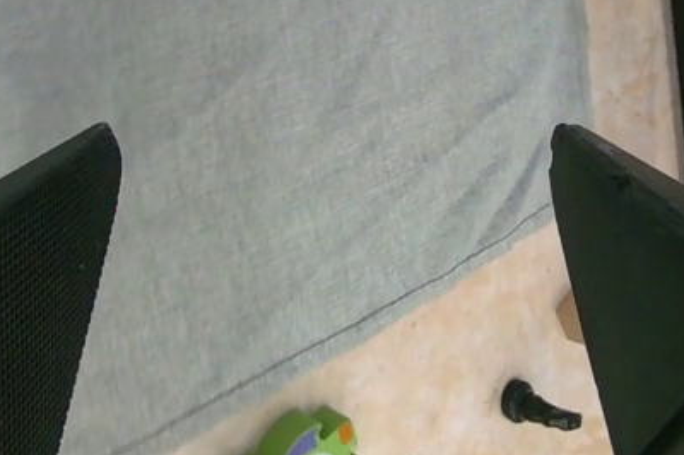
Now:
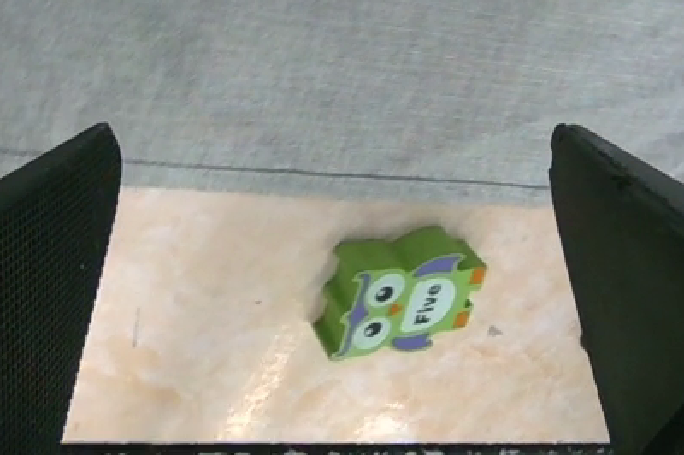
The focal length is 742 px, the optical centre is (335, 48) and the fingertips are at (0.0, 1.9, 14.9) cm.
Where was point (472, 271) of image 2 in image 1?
[338, 432]
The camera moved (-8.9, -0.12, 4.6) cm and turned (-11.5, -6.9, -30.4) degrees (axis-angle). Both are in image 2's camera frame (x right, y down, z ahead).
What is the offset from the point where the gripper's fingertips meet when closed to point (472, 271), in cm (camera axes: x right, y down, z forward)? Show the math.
Match in image 1: (338, 432)
Lens distortion: small
Without the rotation = (338, 432) rotated by (11.5, 6.9, 30.4) degrees = (277, 239)
Shift in x = 277 - 472 = -195 px
Pixels from centre = 277 - 335 = -58 px
Depth = (focal length * move right - pixels from centre * move ahead) / shift = (742 * (-8.9) - (-58) * 4.6) / (-195) = (-6603.8 - (-266.8)) / (-195) = -6337 / (-195) = 32.5 cm
Right of the camera = (x - centre x) * depth / focal length = (472 - 335) * 32.5 / 742 = 6.0 cm
Down from the camera = (y - centre y) * depth / focal length = (271 - 48) * 32.5 / 742 = 9.8 cm
Offset = (right, down, depth) - fingertips = (6.0, 9.8, 32.5) - (0.0, 1.9, 14.9) = (6.0, 7.9, 17.6) cm
If I closed now, would that point be between the fingertips? no
